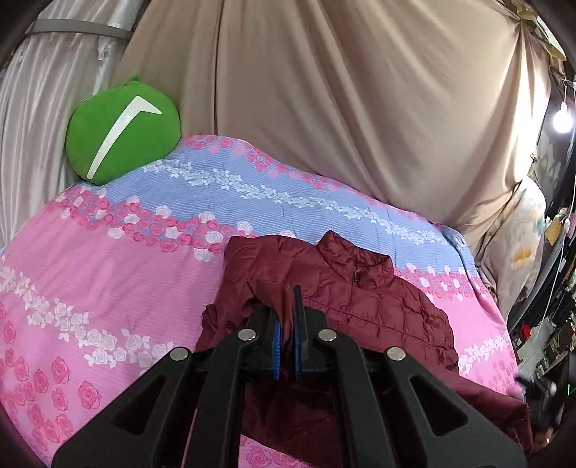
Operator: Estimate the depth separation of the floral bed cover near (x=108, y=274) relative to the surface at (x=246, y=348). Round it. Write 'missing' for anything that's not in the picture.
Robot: roughly 21 cm
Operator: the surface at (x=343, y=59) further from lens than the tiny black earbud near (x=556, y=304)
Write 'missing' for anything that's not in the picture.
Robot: missing
